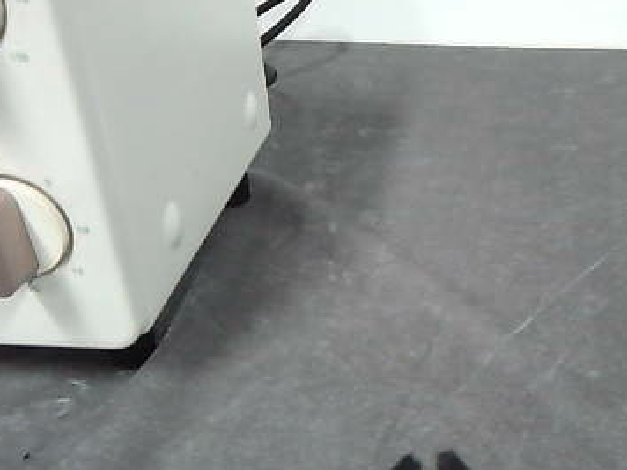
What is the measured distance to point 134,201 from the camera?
0.980 ft

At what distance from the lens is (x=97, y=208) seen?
28.0cm

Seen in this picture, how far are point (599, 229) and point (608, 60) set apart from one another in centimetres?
28.7

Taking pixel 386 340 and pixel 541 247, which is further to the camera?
pixel 541 247

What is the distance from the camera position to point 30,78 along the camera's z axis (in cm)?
25.8

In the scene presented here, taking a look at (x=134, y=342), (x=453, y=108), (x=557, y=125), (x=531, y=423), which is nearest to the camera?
(x=531, y=423)

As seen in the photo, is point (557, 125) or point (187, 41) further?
point (557, 125)

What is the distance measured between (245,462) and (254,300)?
0.104 meters

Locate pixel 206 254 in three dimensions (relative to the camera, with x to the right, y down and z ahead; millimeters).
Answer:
(-54, 10, 420)

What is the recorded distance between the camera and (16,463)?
300 mm

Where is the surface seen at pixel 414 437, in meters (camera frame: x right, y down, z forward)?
(0.037, 0.076, 0.290)

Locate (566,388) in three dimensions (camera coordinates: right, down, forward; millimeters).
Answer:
(100, 61, 305)

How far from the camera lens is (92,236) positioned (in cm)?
28.5

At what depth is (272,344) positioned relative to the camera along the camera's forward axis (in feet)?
1.143

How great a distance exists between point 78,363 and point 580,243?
0.247 meters

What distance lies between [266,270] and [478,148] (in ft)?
0.607

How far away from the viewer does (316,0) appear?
27.78 inches

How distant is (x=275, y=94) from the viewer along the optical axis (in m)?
0.619

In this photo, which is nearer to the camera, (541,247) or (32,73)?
(32,73)

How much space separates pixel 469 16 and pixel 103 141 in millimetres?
479

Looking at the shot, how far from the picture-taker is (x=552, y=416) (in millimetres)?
292

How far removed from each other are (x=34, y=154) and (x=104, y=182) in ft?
0.073

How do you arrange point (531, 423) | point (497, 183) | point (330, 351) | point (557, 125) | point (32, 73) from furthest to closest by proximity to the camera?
point (557, 125) → point (497, 183) → point (330, 351) → point (531, 423) → point (32, 73)
